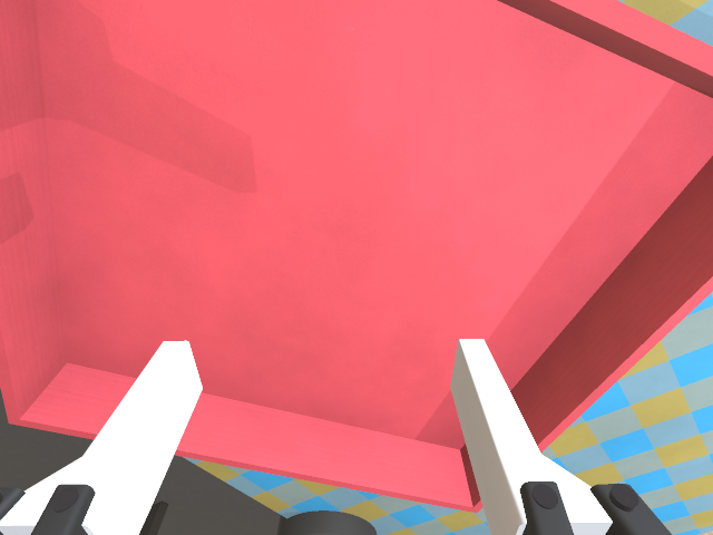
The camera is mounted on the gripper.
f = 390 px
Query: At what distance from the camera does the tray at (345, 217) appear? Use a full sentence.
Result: The range from the camera to the tray at (345, 217) is 17.5 centimeters.
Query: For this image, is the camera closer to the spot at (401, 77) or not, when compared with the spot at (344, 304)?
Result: yes
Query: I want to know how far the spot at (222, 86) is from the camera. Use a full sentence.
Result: In this image, the depth of the spot at (222, 86) is roughly 14.5 centimeters.
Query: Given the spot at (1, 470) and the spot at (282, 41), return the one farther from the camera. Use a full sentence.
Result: Looking at the spot at (1, 470) and the spot at (282, 41), the one further back is the spot at (1, 470).
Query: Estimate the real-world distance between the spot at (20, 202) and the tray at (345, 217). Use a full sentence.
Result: The spot at (20, 202) and the tray at (345, 217) are 12.9 centimeters apart.
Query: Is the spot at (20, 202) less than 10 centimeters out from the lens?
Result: no
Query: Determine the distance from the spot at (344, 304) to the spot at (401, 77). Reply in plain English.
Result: Straight-line distance, the spot at (344, 304) to the spot at (401, 77): 10.9 centimeters.
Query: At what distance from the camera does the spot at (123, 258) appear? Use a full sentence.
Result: From where the picture was taken, the spot at (123, 258) is about 18.7 centimeters away.
